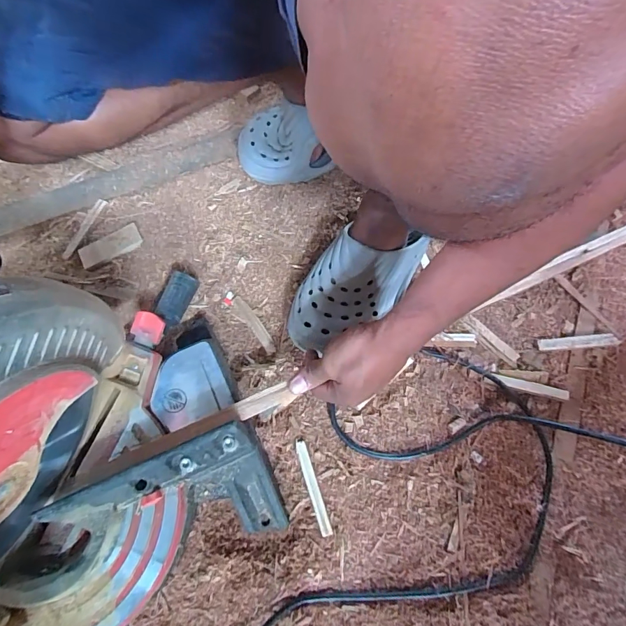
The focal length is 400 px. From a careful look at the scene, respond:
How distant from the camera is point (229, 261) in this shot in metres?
0.589

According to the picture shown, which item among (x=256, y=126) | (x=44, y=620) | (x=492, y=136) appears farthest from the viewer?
(x=256, y=126)

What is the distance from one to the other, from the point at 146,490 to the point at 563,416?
1.691 feet

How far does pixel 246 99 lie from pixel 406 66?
26.27 inches

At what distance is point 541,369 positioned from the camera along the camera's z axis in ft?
1.768

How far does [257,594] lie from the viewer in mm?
439

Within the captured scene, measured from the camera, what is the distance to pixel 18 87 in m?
0.372

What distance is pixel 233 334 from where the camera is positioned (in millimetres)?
559

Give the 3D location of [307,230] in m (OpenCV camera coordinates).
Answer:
(-0.009, -0.125, 0.602)

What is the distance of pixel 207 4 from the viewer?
35.7cm

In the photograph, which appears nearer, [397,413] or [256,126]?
[397,413]

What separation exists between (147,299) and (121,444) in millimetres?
206

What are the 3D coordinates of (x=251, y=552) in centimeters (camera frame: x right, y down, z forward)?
(-7.2, 27.8, 45.9)

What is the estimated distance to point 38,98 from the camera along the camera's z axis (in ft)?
1.257

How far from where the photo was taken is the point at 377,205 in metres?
0.476

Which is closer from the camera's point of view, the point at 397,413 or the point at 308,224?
the point at 397,413

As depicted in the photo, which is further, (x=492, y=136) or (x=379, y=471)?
(x=379, y=471)

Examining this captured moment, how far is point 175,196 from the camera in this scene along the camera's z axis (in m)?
0.623

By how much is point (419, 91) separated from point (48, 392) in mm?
312

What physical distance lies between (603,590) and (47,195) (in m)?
0.913

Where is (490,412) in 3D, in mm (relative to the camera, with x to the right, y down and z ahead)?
(236, 132, 526)

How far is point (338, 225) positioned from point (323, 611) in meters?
0.494

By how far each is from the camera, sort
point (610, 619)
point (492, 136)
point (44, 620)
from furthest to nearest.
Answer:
point (610, 619), point (44, 620), point (492, 136)
